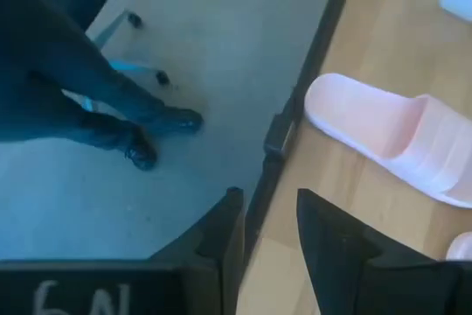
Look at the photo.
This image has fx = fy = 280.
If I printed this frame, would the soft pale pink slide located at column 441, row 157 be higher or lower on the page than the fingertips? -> The soft pale pink slide located at column 441, row 157 is higher in the frame.
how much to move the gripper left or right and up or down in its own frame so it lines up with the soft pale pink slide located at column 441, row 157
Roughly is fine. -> You'd move 21 centimeters to the right and 5 centimeters down.
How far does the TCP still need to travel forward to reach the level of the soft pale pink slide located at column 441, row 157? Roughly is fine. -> About 20 centimeters.
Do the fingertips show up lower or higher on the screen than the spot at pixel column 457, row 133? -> The fingertips are lower in the camera image.
